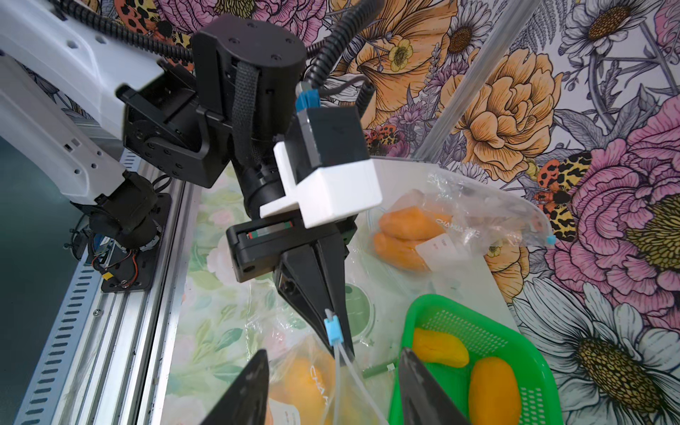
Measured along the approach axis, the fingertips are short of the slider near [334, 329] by 46 mm.
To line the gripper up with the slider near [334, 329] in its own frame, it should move 1 mm to the left and 38 mm down.
